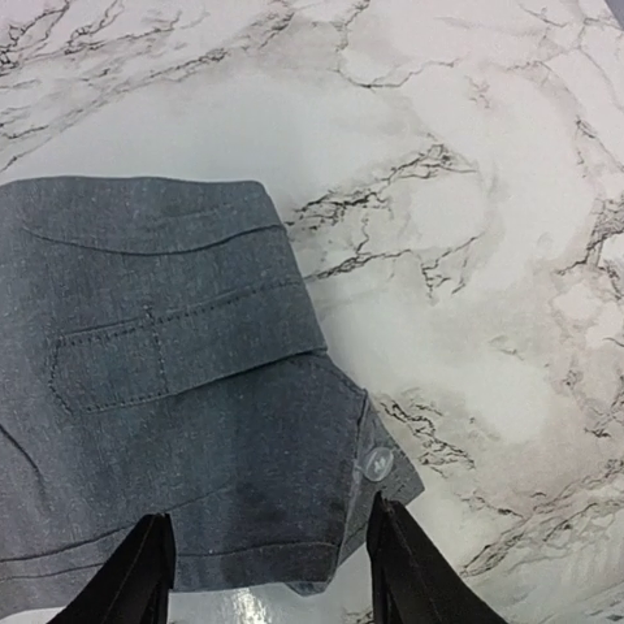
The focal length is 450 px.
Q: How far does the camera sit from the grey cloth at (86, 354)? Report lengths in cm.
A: It's roughly 13.0 centimeters from the lens.
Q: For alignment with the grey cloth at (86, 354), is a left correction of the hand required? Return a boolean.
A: True
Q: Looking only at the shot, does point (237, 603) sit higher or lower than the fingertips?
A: Point (237, 603) is lower in the shot.
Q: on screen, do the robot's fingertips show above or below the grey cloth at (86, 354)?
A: The robot's fingertips appear below the grey cloth at (86, 354) in the photo.
